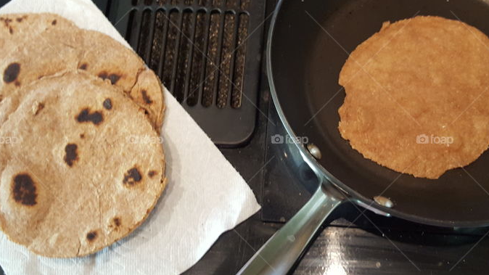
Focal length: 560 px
Q: Range to the browned tortilla located at (x=70, y=166)? (in cm) Digits only.
A: 45.9
Q: How far is the spot at pixel (x=409, y=180) from where the picture was taken? (in cm) Digits only.
A: 48.5
Q: The spot at pixel (x=235, y=192) closer than 80 centimeters to the lens? Answer yes or no.
A: yes
Q: The spot at pixel (x=110, y=71) — depth? (in cm) Digits only.
A: 49.4
